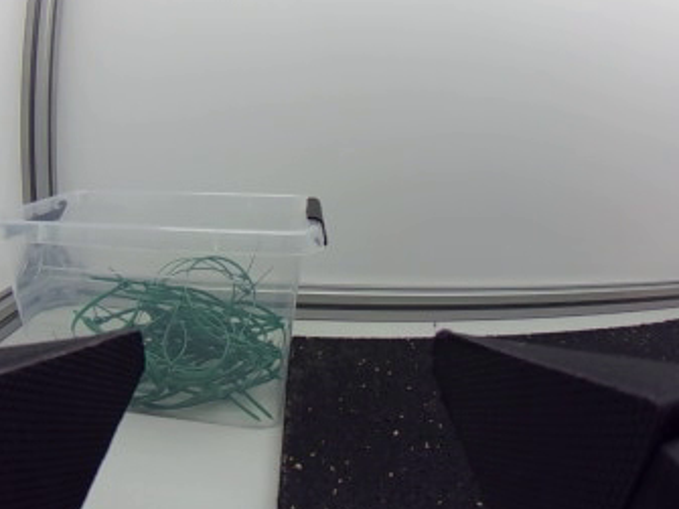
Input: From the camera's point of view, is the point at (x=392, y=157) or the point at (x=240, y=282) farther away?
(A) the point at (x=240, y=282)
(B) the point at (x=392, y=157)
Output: B
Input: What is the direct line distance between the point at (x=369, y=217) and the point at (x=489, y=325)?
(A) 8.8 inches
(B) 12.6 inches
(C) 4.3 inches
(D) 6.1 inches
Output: A
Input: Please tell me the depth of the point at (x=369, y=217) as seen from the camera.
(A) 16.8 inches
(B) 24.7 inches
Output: B
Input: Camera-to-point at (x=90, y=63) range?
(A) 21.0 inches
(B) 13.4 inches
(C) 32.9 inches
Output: A
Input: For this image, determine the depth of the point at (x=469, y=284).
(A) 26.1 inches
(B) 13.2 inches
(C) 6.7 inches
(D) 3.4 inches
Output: A
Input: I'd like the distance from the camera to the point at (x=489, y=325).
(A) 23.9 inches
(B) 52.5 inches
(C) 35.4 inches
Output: A
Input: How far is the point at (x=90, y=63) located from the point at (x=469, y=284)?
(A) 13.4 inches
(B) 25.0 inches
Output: B
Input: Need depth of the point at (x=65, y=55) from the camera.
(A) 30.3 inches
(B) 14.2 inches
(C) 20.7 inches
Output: C
